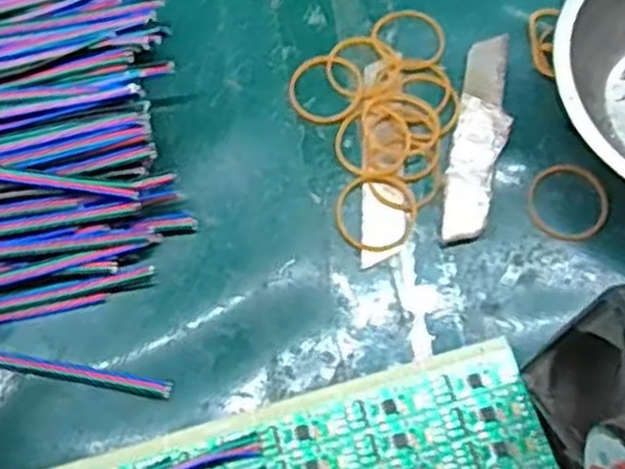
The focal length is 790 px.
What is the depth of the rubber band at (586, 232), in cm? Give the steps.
Opposite edges: (526, 204), (610, 204)
Physical size ~ 3.4 cm
Size in the image = 610 - 526 = 84 px
Distance from the camera = focal length * physical size / size in the image = 790 * 3.4 / 84 = 32.0 cm
